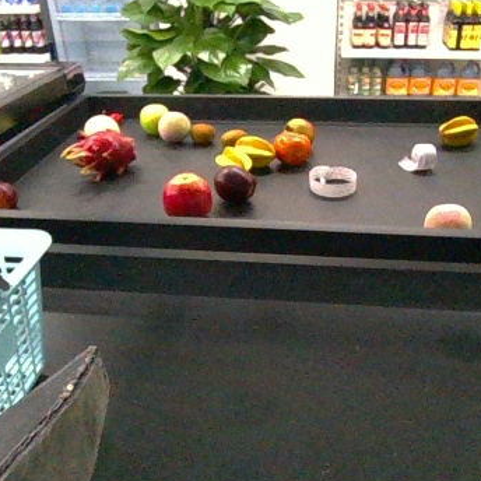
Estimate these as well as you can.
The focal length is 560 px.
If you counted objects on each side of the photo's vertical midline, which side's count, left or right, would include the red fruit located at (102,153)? left
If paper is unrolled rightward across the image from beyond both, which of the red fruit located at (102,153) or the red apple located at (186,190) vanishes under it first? the red fruit
